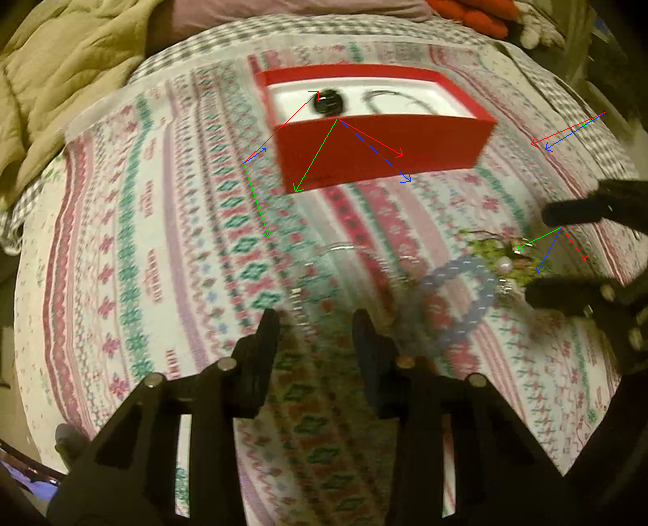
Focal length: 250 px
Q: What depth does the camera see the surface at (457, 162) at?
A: 17.8 cm
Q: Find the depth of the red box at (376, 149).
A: 15.1 cm
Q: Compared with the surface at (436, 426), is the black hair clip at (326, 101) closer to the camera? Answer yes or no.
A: No
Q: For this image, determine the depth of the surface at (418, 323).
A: 13.1 cm
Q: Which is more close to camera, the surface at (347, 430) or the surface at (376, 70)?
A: The surface at (347, 430)
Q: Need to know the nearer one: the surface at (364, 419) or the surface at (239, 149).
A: The surface at (364, 419)
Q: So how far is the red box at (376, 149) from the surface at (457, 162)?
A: 8.7 cm
